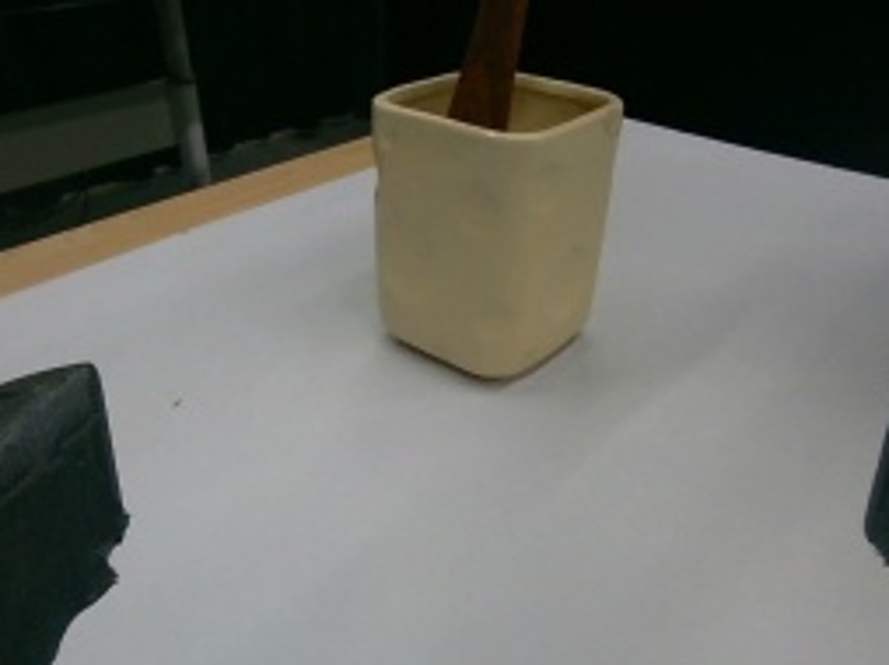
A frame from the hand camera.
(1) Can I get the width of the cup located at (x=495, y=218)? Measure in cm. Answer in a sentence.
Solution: To grasp the cup located at (x=495, y=218), the gripper must open about 9.7 cm.
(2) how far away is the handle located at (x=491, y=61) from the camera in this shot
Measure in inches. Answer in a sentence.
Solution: The handle located at (x=491, y=61) appears at a camera distance of 12.1 in.
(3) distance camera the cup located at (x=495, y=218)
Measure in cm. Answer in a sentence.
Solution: The distance between the lens and the cup located at (x=495, y=218) is 28.7 cm.
